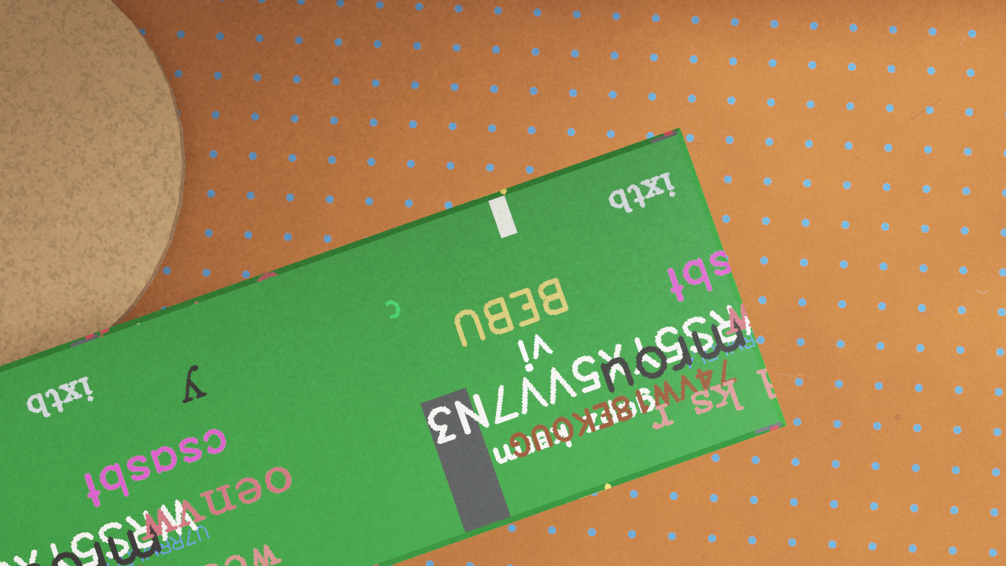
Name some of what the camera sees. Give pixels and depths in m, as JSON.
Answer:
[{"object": "box", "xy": [395, 384], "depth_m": 0.186}]

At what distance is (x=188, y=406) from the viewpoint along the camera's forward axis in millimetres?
186

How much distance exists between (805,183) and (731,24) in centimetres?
3.9

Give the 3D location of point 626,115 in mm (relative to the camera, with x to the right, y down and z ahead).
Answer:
(28, -37, 349)

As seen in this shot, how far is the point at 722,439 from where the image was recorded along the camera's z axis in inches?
7.30

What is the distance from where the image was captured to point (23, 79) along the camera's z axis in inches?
13.63

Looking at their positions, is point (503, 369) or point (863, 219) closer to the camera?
point (503, 369)

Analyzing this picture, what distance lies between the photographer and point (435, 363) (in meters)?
0.186

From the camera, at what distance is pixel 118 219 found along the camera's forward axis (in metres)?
0.345

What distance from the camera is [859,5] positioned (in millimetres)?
350

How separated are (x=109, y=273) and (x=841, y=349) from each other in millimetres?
162

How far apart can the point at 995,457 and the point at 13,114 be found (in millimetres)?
230

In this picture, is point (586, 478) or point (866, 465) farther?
point (866, 465)

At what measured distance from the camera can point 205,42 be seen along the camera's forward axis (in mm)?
350

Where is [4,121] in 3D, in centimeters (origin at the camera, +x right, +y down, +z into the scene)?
(-11.0, -3.6, 34.6)

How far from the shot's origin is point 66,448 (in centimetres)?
18.6

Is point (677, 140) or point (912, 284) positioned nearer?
point (677, 140)
